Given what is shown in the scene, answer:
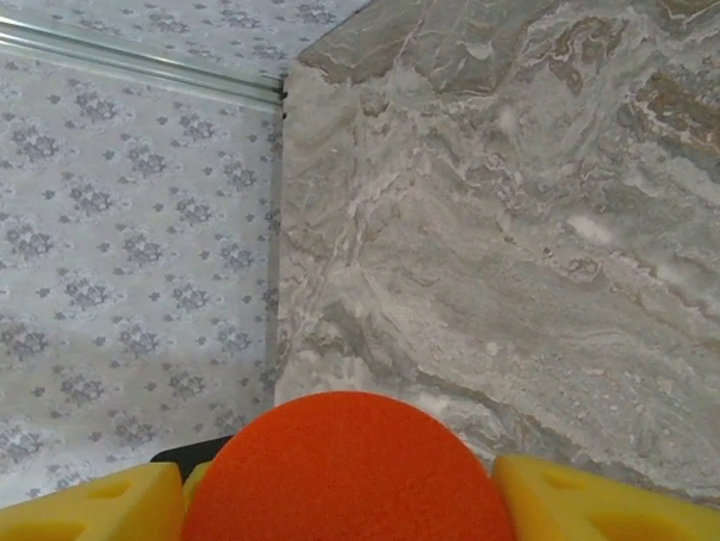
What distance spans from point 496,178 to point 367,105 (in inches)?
7.88

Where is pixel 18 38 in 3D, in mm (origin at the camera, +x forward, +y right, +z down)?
(606, -392, -267)

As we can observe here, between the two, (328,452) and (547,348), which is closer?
(328,452)

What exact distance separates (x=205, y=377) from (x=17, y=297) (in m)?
0.25

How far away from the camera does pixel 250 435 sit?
8.8 centimetres

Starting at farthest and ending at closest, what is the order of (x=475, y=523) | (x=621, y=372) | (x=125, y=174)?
(x=125, y=174) → (x=621, y=372) → (x=475, y=523)

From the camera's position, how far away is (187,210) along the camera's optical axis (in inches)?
28.55

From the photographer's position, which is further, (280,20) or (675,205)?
(280,20)

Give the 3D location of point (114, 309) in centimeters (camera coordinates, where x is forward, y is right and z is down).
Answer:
(66.6, -30.7, 4.8)

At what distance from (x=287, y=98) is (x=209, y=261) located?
0.792 ft

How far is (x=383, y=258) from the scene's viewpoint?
535 millimetres

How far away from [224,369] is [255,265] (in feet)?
0.50

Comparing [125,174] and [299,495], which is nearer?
[299,495]

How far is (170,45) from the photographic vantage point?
2.212 ft

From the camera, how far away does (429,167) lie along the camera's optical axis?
1.595 ft

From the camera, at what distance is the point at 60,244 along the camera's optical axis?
634 mm

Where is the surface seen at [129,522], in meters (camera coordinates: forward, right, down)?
(0.070, -0.030, 0.033)

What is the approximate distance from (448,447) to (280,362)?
0.63 m

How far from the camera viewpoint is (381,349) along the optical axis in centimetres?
52.9

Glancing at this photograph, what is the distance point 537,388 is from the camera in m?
0.38

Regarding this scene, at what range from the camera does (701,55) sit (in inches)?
12.20

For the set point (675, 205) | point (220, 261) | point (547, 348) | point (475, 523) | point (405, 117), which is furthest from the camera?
point (220, 261)

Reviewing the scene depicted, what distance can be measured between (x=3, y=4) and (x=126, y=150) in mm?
197
